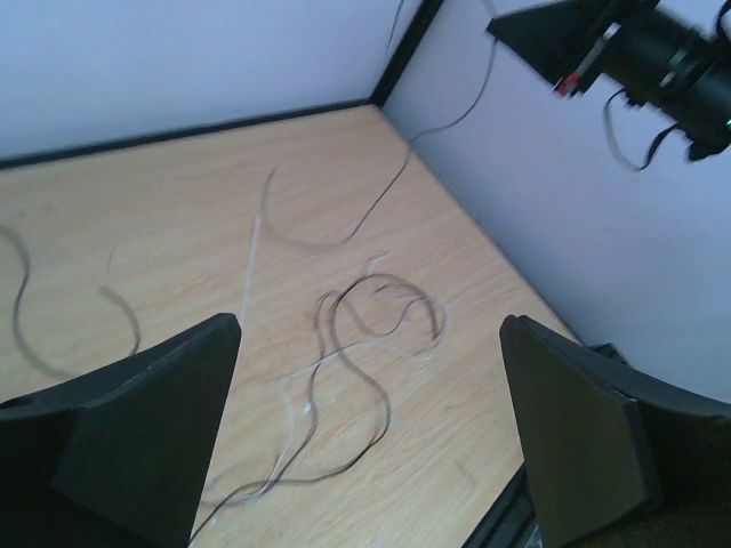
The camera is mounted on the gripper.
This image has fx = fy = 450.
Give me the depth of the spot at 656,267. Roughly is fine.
0.78 m
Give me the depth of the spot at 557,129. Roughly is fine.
0.80 m
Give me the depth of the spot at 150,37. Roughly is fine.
0.56 m
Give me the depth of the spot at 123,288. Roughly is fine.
0.54 m
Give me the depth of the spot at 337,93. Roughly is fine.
0.93 m
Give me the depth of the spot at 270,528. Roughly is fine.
0.47 m
